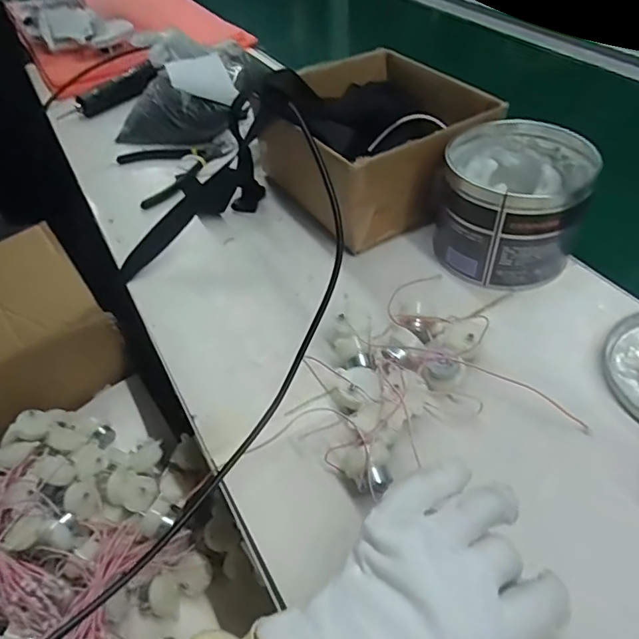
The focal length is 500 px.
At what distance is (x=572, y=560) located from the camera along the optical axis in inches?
12.27

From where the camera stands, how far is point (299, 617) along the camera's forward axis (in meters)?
0.238

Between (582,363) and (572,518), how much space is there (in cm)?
12.7

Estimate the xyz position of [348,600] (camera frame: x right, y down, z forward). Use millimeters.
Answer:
(14, 133, 236)

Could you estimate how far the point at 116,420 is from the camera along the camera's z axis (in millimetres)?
560

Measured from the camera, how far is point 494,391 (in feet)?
1.246

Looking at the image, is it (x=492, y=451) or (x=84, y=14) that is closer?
(x=492, y=451)

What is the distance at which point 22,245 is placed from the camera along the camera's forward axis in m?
0.553

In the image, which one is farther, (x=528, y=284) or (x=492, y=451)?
(x=528, y=284)

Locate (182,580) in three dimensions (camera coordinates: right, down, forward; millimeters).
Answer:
(-120, 230, 440)

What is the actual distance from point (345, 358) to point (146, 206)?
33.9cm

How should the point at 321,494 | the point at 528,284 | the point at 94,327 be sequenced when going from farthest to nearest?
the point at 94,327, the point at 528,284, the point at 321,494

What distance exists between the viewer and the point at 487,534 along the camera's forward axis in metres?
0.256

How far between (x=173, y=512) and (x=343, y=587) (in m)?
0.268

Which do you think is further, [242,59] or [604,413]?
[242,59]

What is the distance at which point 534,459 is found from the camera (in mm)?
352

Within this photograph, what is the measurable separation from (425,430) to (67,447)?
1.199 ft

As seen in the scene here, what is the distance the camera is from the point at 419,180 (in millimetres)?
474

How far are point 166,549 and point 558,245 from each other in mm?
438

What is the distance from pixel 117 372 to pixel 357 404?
1.221 ft

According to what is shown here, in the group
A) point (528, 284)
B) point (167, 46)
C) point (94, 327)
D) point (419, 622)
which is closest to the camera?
point (419, 622)

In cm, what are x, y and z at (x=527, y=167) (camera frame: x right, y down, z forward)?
(20.3, -14.8, 48.7)

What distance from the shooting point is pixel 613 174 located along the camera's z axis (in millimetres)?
1325
